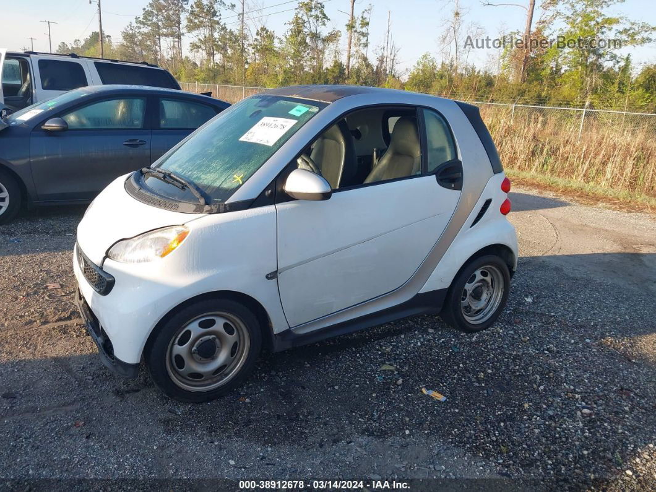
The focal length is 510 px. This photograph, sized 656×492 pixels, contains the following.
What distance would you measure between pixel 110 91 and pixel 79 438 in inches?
197

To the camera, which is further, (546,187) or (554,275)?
(546,187)

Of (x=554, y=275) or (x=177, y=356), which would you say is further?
(x=554, y=275)

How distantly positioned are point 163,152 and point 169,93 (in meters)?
0.82

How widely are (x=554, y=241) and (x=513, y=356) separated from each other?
3661mm

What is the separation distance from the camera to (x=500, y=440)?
2.93 meters

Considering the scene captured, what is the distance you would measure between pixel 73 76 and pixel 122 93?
4070 mm

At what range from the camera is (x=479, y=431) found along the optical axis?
2.99m

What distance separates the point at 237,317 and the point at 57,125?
442 centimetres

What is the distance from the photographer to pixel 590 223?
26.8ft

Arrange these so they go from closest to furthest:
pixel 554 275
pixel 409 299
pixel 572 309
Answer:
pixel 409 299 → pixel 572 309 → pixel 554 275

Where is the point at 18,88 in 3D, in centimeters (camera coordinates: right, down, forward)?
(-594, -302, 977)

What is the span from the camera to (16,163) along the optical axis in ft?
19.3

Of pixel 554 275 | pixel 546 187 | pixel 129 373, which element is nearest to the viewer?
pixel 129 373

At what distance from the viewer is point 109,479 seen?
246 centimetres

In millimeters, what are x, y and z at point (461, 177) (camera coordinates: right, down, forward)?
(978, -501, 3711)

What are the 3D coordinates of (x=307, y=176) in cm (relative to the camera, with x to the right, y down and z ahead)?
(-12, -40, 292)

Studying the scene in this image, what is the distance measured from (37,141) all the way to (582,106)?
70.4 feet

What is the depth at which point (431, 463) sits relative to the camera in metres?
2.71

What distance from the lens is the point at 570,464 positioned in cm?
277

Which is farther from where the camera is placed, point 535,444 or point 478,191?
point 478,191

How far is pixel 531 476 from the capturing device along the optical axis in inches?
105

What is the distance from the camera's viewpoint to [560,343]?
13.6 ft
